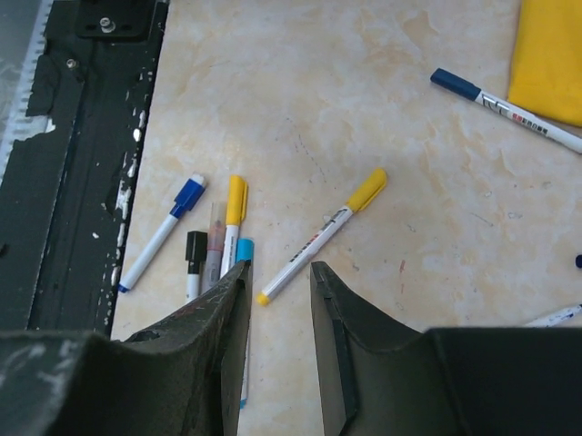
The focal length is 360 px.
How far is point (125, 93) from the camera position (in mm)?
328

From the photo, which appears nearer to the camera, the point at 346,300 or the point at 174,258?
the point at 346,300

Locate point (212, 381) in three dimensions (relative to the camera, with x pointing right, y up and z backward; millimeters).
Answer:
(-16, -33, -73)

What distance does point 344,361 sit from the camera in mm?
71

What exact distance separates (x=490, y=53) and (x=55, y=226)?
1.336ft

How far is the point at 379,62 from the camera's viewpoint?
321 mm

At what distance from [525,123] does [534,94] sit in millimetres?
23

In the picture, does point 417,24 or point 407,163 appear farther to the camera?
point 417,24

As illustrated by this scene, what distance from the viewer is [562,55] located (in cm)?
28.4

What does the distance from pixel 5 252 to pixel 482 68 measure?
0.436 m

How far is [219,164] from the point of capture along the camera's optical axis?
30.5cm

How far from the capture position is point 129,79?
13.05 inches

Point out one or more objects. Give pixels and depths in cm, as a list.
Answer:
- yellow-capped pen [323, 234]: 27.3 cm
- black rail [82, 163]: 31.1 cm

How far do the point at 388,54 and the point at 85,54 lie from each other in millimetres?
288

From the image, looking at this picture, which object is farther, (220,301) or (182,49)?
(182,49)

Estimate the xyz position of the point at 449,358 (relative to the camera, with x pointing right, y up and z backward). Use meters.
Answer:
(0.015, -0.013, -0.034)

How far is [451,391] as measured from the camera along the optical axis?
33mm

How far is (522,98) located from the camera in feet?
0.948
